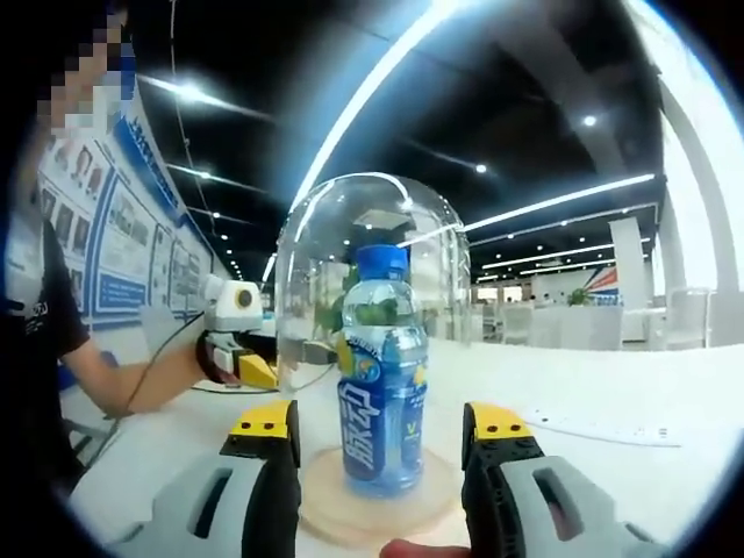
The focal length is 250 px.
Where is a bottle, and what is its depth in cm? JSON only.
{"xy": [384, 351], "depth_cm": 15.4}
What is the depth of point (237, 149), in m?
2.375
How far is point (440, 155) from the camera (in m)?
2.727
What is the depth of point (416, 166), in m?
3.000
